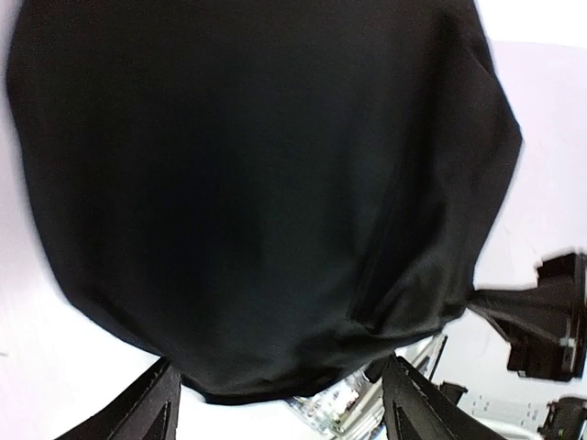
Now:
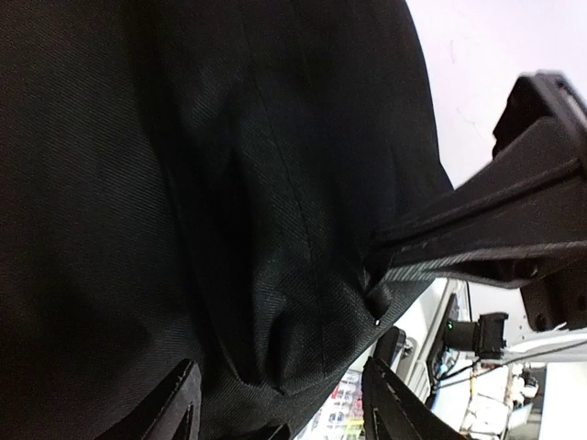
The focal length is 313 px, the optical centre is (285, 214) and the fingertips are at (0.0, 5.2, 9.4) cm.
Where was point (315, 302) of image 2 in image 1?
[427, 288]
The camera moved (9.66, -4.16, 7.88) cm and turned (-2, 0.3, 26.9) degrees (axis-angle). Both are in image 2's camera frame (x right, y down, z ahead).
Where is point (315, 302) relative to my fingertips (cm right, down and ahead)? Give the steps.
Match in image 1: (427, 288)
Lens distortion: too large to triangulate
Depth by eye ≈ 12.3 cm
Right of the camera = (x − centre x) × depth / focal length = (315 − 285) × 12.3 / 313 = 1.2 cm
Down from the camera = (y − centre y) × depth / focal length = (302 − 214) × 12.3 / 313 = 3.5 cm
Offset = (right, down, depth) − fingertips = (1.2, 3.5, 12.3) − (0.0, 5.2, 9.4) = (1.2, -1.7, 2.9) cm
If I closed now, would that point be between the fingertips? no
